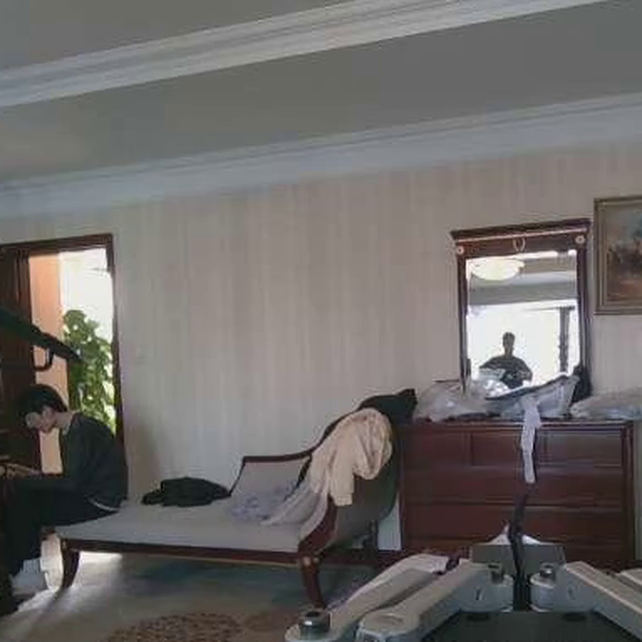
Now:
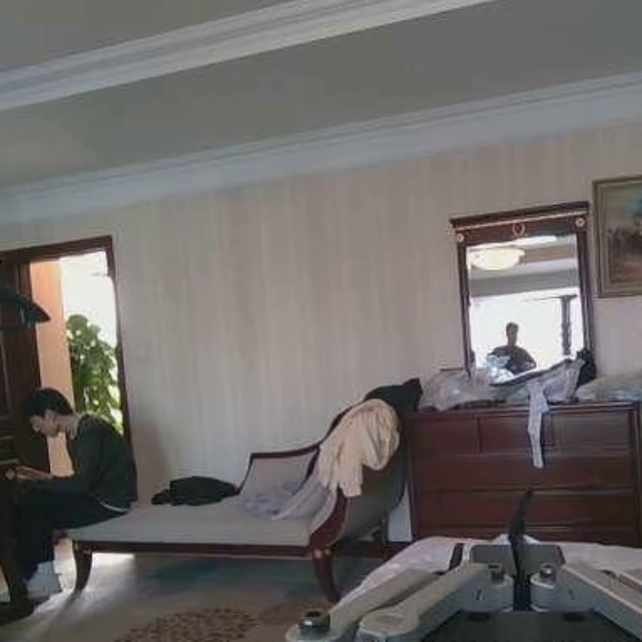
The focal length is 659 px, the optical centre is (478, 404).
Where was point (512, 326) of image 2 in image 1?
[509, 335]
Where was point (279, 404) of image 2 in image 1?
[273, 409]
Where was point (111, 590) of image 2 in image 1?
[97, 590]
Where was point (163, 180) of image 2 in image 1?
[166, 180]
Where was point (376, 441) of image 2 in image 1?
[368, 451]
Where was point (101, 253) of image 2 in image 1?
[101, 250]
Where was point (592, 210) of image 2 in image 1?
[593, 228]
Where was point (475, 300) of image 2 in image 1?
[473, 309]
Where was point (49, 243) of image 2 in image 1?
[49, 239]
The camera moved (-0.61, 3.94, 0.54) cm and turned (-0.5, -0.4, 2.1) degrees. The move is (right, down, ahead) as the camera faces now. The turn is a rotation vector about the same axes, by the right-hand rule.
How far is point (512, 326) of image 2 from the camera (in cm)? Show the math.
Match in image 1: (509, 335)
Lens distortion: small
Corrected for the turn = (509, 335) rotated by (0.5, 0.4, -2.1) degrees = (511, 328)
Parallax in y = 328 - 326 = 2 px, too small to triangulate
Depth ~ 359.7 cm
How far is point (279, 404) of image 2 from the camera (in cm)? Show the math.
Match in image 1: (273, 409)
Lens distortion: small
Corrected for the turn = (273, 409) rotated by (0.5, 0.4, -2.1) degrees = (278, 411)
Parallax in y = 411 - 404 = 7 px, too small to triangulate
Depth ~ 408.8 cm
